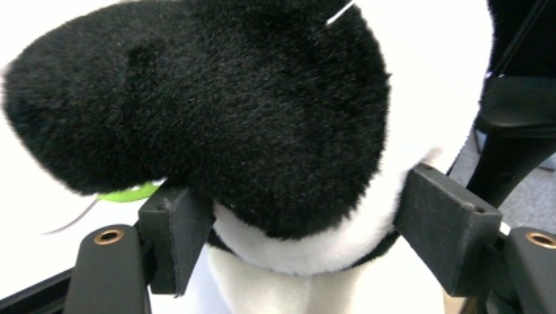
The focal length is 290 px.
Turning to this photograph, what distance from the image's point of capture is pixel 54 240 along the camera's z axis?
0.24 metres

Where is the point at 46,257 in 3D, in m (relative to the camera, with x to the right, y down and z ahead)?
(-0.192, 0.083, 0.234)

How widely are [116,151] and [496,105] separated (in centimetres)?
40.7

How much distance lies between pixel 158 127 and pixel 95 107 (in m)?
0.01

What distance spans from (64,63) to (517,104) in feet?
1.42

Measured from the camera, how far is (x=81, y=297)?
0.151 ft

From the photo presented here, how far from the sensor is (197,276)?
231mm

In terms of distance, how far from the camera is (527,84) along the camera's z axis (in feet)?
1.18

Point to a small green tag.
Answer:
(127, 192)

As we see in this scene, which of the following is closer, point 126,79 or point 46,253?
point 126,79

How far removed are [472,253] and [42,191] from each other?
26.9cm

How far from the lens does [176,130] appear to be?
0.217 feet

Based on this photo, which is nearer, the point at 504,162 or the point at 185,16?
the point at 185,16

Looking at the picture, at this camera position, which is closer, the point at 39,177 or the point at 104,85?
the point at 104,85

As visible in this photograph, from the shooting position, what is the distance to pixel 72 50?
62 millimetres

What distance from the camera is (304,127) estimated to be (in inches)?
3.35

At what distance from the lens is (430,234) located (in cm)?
8.1

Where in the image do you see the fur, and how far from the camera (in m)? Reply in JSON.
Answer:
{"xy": [295, 131], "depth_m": 0.085}

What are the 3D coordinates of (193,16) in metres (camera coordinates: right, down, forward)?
(-0.019, -0.031, 0.062)
